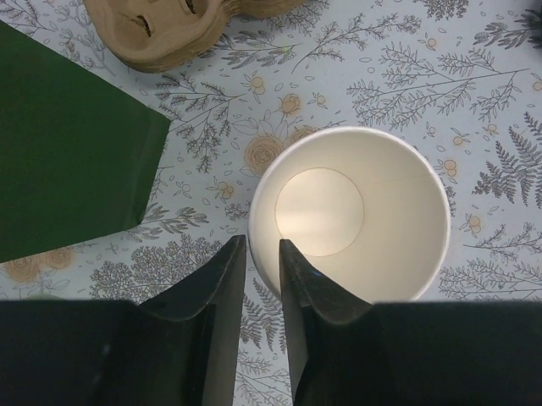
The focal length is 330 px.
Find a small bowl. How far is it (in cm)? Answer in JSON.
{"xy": [354, 196], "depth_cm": 21.9}
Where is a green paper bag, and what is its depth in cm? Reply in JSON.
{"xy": [81, 144], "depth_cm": 20.2}
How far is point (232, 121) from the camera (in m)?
0.33
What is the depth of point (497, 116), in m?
0.31
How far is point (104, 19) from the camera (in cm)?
26.4
